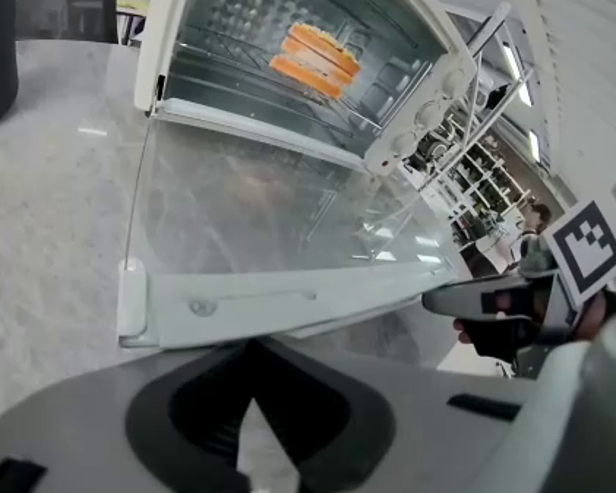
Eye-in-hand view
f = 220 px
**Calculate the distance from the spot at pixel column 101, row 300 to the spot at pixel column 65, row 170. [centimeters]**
~11.7 centimeters

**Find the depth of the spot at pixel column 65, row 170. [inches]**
~3.8 inches

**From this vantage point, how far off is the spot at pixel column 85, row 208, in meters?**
~0.098 meters

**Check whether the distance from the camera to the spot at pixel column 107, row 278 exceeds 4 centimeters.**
Yes

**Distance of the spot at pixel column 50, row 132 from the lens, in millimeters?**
~96 millimeters

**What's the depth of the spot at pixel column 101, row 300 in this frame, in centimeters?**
~8.4 centimeters

